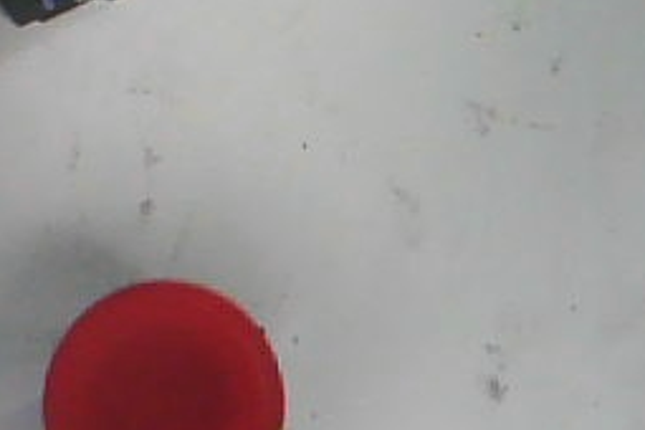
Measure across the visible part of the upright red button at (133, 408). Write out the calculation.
True span: about 3.7 cm
Endpoints: (44, 408), (284, 408)
Span in the image = 284 - 44 = 240 px
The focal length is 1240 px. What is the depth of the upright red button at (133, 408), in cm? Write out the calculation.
Distance from the camera = focal length * true span / span in the image = 1240 * 3.7 / 240 = 19.1 cm
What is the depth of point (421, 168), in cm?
29.8
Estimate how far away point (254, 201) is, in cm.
29.8
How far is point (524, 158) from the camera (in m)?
0.297
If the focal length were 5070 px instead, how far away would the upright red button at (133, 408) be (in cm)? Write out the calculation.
Distance from the camera = focal length * true span / span in the image = 5070 * 3.7 / 240 = 78.2 cm
